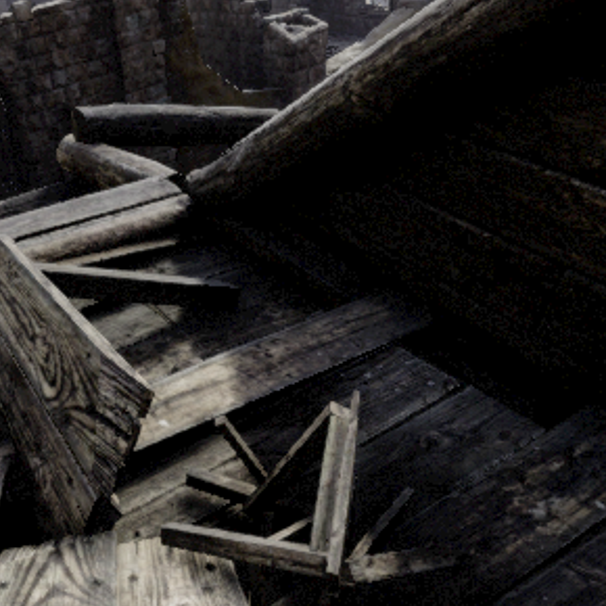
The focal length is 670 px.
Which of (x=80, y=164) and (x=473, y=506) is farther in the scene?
(x=80, y=164)

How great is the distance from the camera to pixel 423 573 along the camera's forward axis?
1.93 metres

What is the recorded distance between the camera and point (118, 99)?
1740 centimetres

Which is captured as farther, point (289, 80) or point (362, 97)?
point (289, 80)

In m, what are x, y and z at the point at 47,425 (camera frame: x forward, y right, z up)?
(2.35, -0.96, -0.46)

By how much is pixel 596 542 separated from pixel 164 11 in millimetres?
17815

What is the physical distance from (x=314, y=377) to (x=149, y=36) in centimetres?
1619

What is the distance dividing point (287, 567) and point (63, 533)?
0.84 metres

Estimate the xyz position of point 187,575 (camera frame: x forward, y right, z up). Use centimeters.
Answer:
(182, -33, -77)

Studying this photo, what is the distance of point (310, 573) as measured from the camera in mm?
1705

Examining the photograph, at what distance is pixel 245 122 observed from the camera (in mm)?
7617

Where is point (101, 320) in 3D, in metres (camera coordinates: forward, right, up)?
(3.90, -1.23, -0.11)

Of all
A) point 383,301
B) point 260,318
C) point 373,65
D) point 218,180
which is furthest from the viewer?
point 218,180

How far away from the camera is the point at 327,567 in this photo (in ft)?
5.52

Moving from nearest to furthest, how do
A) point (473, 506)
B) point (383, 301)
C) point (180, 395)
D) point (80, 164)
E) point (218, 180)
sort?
point (473, 506) → point (180, 395) → point (383, 301) → point (218, 180) → point (80, 164)

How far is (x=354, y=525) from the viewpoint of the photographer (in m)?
2.45

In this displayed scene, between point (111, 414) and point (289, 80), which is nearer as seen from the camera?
point (111, 414)

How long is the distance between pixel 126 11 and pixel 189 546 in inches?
670

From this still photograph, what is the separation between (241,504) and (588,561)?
1130 mm

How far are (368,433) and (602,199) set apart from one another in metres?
1.22

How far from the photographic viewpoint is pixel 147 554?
6.30 ft

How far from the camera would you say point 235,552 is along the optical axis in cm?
183

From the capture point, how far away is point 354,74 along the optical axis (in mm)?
3242
